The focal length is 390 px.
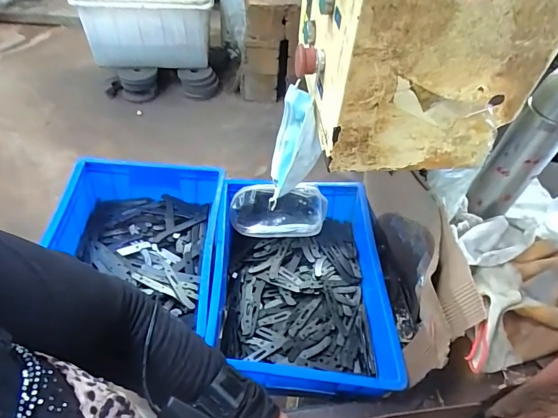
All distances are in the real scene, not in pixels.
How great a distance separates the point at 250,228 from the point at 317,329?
25.4 centimetres

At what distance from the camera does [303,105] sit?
0.542 meters

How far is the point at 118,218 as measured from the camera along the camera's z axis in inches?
33.28

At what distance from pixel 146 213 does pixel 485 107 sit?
68.8 centimetres

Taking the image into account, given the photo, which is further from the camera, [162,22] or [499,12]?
[162,22]

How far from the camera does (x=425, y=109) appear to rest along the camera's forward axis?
40.6 centimetres

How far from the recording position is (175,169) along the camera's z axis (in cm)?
83.4

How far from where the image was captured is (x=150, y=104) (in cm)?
217.4

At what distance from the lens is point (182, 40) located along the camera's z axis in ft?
6.340

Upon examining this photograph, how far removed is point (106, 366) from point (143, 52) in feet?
6.645

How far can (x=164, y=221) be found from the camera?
2.784 feet

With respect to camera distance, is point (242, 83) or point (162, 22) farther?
point (242, 83)

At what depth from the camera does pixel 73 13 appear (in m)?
2.347

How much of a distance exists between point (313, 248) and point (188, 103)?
1.611 metres

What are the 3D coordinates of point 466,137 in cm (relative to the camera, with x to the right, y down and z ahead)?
(21.3, -8.1, 44.5)

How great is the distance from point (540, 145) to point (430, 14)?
0.276 metres

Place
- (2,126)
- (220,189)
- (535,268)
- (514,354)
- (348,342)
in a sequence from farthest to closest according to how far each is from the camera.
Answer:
(2,126), (220,189), (348,342), (535,268), (514,354)

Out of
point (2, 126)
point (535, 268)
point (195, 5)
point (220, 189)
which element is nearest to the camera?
point (535, 268)

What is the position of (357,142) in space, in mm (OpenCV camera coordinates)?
(88, -74, 437)

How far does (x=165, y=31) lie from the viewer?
75.53 inches

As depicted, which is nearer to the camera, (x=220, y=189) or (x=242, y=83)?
(x=220, y=189)

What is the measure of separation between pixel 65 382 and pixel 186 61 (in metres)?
2.014

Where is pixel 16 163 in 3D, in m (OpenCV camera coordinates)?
(-1.338, -0.234, 1.993)
